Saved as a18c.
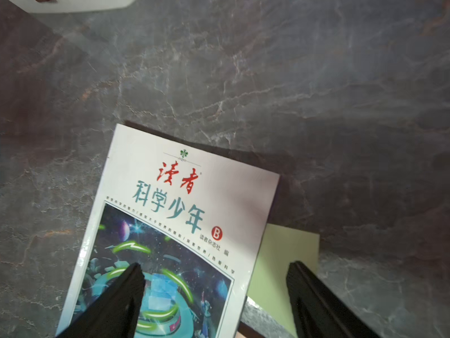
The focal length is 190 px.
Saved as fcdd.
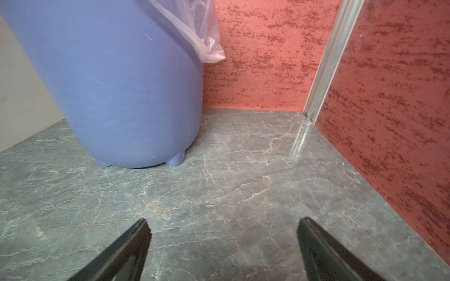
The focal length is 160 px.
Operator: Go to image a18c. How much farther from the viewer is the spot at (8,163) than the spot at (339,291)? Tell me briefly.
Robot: My estimate is 0.143 metres.
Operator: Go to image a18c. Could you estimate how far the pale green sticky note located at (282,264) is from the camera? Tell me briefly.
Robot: It's about 0.157 metres away.
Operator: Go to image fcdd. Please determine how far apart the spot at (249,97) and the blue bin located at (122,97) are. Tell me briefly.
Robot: Around 0.385 metres.
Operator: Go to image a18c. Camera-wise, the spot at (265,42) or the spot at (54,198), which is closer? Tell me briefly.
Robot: The spot at (265,42) sits closer.
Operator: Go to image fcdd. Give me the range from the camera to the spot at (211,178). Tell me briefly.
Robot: 0.262 metres, roughly.
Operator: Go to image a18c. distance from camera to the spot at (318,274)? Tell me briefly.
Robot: Close to 0.150 metres.
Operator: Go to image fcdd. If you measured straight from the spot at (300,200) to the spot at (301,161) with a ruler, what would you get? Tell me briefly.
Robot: It's about 0.092 metres.
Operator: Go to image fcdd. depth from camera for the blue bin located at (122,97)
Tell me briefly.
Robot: Roughly 0.174 metres.
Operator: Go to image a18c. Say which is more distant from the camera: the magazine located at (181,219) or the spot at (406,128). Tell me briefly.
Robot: The farther one is the magazine located at (181,219).
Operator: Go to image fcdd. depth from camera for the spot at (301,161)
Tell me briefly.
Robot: About 0.309 metres.
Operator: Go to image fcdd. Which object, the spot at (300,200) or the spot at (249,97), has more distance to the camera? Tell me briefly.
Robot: the spot at (249,97)
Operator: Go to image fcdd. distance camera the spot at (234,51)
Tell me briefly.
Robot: I'd say 0.419 metres.
